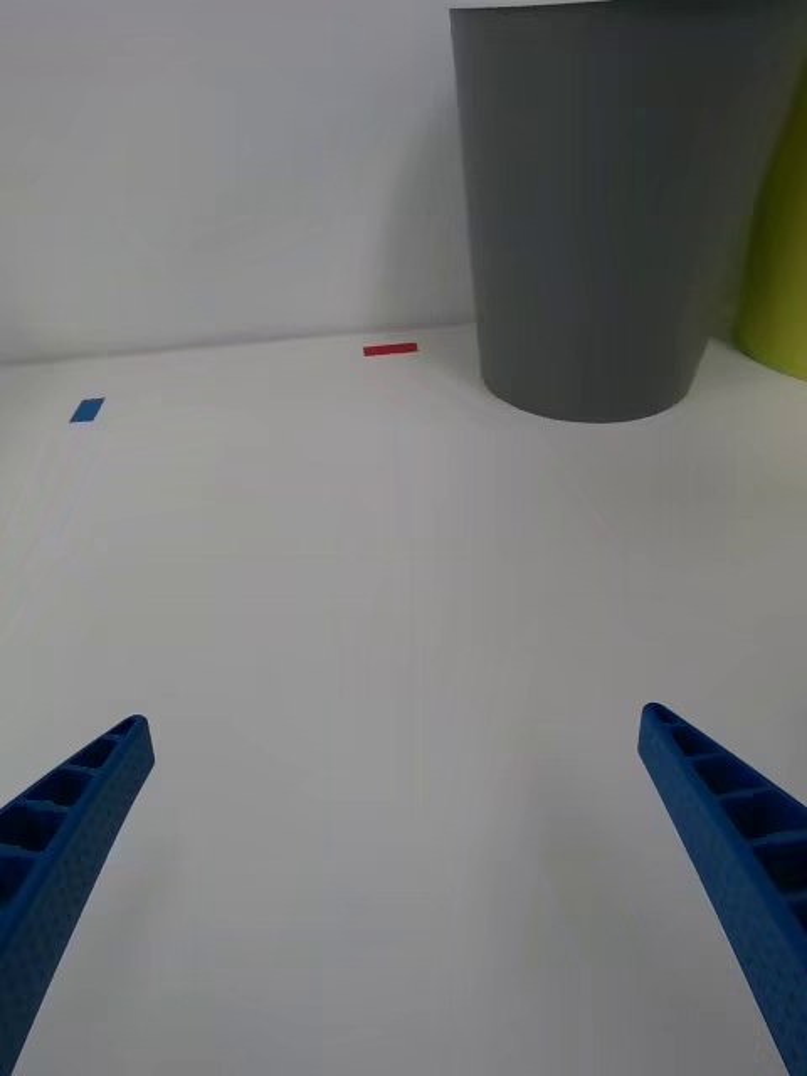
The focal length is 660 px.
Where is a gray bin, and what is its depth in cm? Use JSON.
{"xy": [616, 204], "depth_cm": 35.5}
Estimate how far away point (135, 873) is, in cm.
22.7
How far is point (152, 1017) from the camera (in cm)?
19.6
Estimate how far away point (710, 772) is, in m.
0.13
